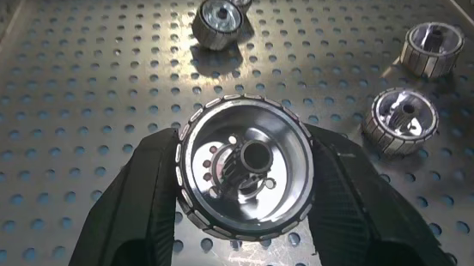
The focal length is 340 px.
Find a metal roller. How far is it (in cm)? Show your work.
Pixel: (217, 23)
Edge pixels: (207, 48), (226, 1)
Size in the image = sqrt((226 - 207)^2 + (48 - 1)^2) = 51 px
Real size ≈ 3.7 cm
Depth = focal length * real size / size in the image = 340 * 3.7 / 51 = 24.7 cm
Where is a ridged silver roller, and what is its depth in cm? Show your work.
Pixel: (433, 45)
Edge pixels: (424, 75), (439, 23)
Size in the image = sqrt((439 - 424)^2 + (75 - 23)^2) = 54 px
Real size ≈ 3.7 cm
Depth = focal length * real size / size in the image = 340 * 3.7 / 54 = 23.3 cm
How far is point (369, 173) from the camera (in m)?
0.072
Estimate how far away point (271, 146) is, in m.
0.095
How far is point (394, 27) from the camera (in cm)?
26.4
